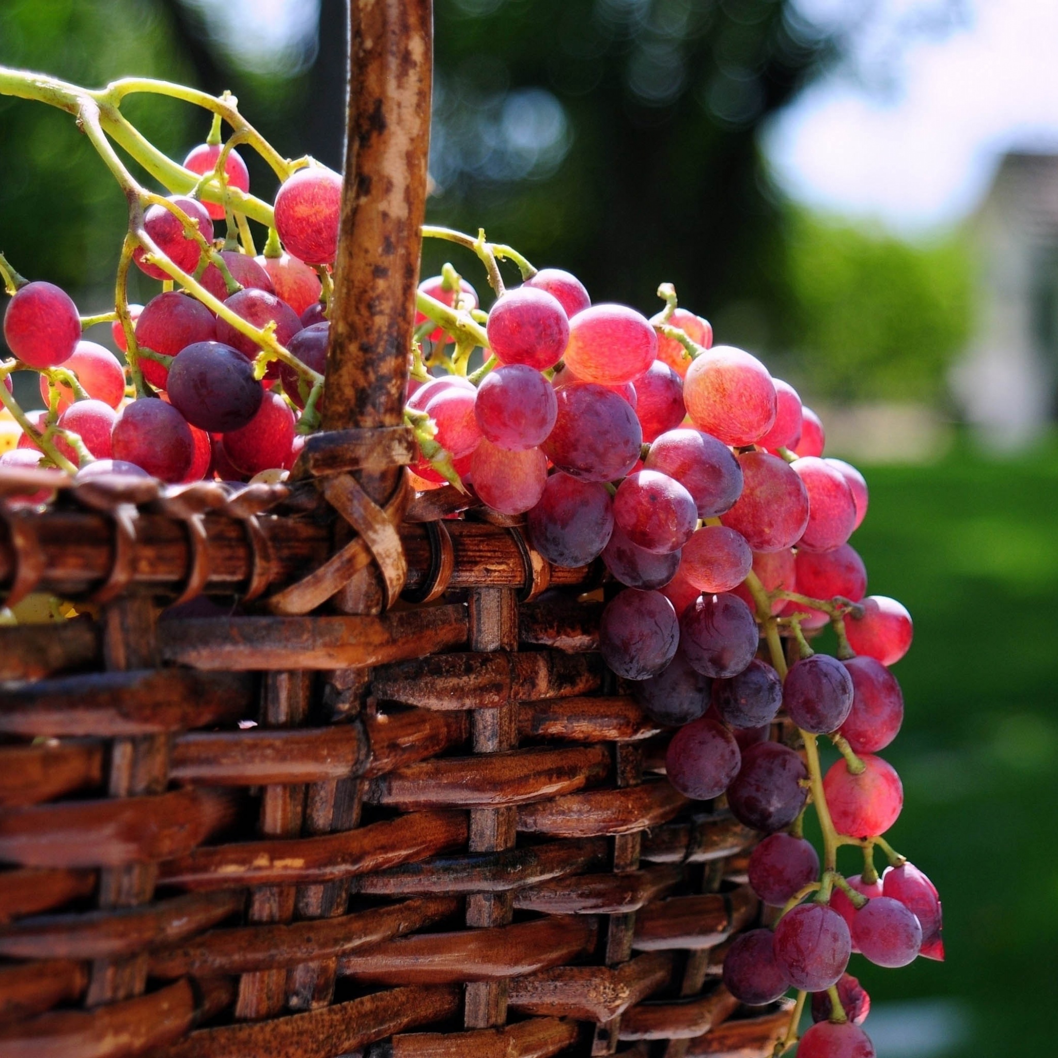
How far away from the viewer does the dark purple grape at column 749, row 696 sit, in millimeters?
~386 mm
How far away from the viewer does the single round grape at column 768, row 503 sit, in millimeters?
~390 mm
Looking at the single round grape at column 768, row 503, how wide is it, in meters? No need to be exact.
~0.02 m
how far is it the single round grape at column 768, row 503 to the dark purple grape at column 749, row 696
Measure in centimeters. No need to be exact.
~4 cm
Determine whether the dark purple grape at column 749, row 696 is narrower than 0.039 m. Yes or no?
Yes
